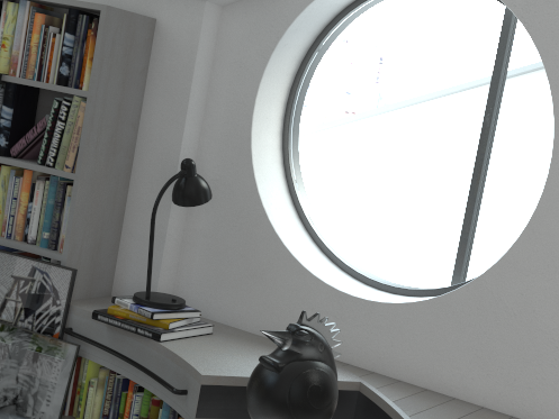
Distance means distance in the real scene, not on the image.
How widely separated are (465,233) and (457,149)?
3.29 meters

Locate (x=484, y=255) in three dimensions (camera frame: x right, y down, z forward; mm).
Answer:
(8454, 1907, 40617)

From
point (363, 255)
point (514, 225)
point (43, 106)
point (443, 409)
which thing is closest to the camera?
point (443, 409)

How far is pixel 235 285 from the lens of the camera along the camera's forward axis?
4748 mm

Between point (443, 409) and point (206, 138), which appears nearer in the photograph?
point (443, 409)

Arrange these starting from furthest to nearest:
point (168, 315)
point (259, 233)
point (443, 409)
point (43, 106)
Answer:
point (43, 106) → point (259, 233) → point (168, 315) → point (443, 409)

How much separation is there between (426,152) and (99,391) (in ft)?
67.3

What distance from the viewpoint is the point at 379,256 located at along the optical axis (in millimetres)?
24659

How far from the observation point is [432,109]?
24.4 m

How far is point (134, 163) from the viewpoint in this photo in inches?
194

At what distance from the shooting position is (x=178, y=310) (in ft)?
14.5

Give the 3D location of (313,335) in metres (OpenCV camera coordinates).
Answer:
(0.12, 0.43, 3.43)

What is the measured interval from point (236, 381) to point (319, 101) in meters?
32.0

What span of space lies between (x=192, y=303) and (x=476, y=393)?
1509mm

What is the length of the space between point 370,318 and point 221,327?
0.76m

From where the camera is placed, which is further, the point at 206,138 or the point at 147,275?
the point at 206,138

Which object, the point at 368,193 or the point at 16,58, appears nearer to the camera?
the point at 16,58

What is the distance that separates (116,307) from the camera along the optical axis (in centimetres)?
444

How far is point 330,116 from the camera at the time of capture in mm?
35643

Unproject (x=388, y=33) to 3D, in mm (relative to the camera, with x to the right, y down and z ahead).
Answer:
(3890, -6295, 35423)

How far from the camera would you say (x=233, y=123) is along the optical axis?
15.6 feet

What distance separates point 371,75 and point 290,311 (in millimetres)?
31622

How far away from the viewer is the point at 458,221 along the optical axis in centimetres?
2421
